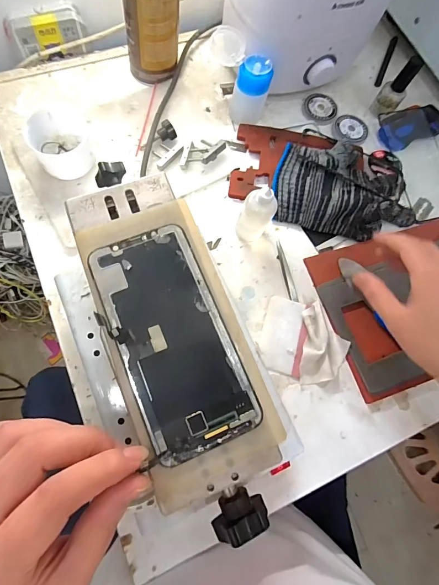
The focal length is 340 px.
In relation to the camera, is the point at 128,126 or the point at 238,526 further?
the point at 128,126

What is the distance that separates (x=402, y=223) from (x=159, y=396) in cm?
38.2

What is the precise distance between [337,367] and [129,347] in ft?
0.85

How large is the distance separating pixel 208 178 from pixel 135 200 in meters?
0.20

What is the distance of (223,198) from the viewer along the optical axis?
1.366 ft

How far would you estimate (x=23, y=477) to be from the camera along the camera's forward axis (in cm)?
15.5

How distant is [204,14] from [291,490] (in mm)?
632

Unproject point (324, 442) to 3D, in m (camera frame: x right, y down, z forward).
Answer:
(0.106, 0.152, 0.355)

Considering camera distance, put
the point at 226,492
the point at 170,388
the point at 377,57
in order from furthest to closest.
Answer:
the point at 377,57 > the point at 226,492 > the point at 170,388

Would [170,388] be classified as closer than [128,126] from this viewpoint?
Yes

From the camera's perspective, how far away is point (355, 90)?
492 mm

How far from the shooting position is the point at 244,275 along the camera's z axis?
0.39m

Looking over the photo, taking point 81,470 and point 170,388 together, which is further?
point 170,388

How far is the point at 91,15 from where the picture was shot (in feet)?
1.36

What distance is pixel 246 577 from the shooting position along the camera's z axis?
27.6 centimetres

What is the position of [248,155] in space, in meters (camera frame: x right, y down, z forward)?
(0.037, -0.179, 0.434)

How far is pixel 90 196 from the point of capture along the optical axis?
0.751 feet

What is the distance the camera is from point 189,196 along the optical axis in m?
0.41

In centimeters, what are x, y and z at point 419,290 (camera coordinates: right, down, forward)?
(16.3, -0.2, 28.8)

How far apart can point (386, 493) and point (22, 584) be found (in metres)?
1.20

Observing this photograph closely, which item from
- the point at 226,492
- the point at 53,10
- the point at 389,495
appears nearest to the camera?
the point at 226,492

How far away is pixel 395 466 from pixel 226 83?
46.57 inches

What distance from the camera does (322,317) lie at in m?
0.39
